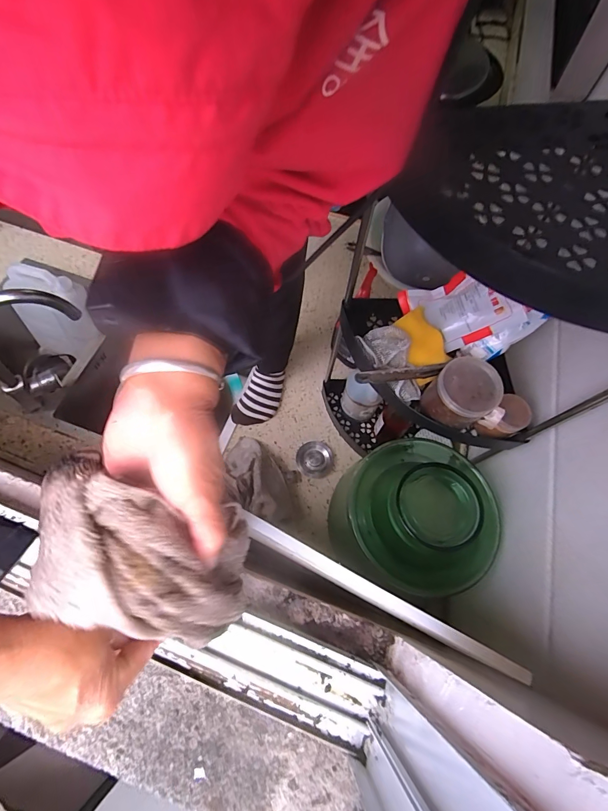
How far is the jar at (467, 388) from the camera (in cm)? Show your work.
Edges: (490, 364), (441, 423)
Actual size: about 10.7 cm
Size in pixels = sqrt((490 - 441)^2 + (423 - 364)^2) = 77 px
Focal length: about 380 px
Distance from the camera = focal length * actual size / size in pixels = 380 * 10.7 / 77 = 52.8 cm
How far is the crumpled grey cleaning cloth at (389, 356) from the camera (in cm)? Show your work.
Edges: (376, 327), (417, 400)
Actual size: about 12.5 cm
Size in pixels = sqrt((417 - 376)^2 + (400 - 327)^2) = 84 px
Distance from the camera = focal length * actual size / size in pixels = 380 * 12.5 / 84 = 56.5 cm
